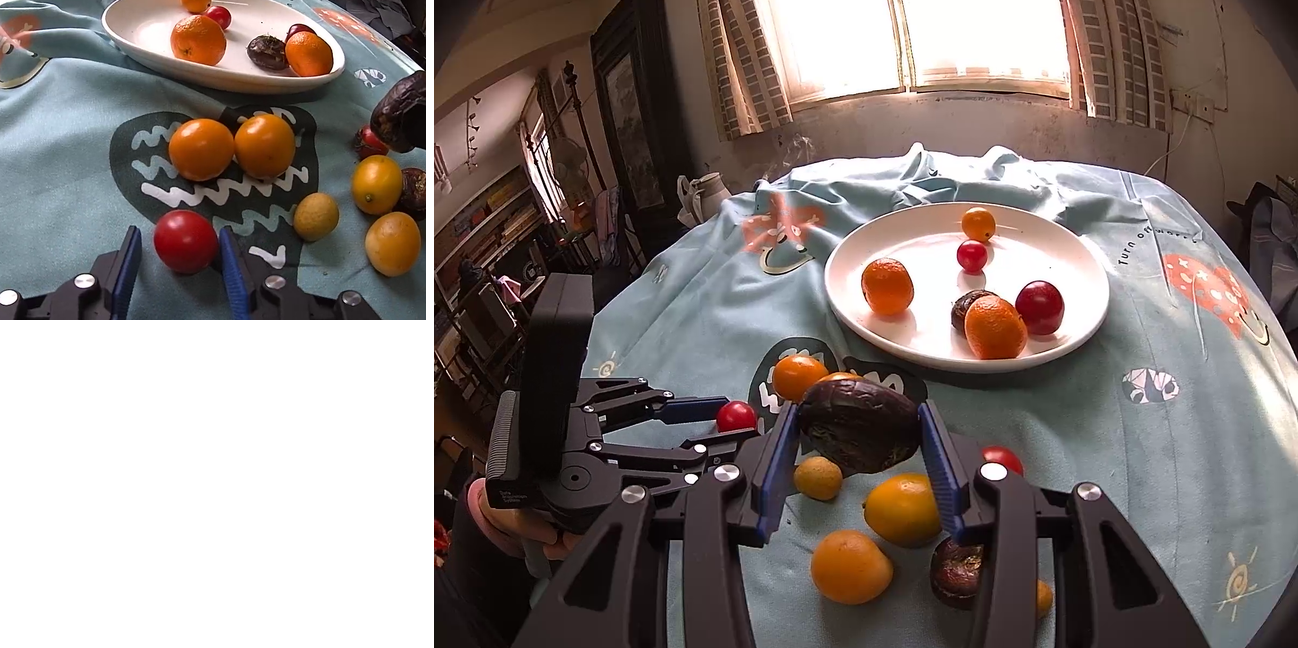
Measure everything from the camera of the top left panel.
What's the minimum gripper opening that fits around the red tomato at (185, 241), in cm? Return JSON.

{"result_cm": 2.8}

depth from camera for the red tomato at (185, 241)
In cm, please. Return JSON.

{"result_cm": 10.7}

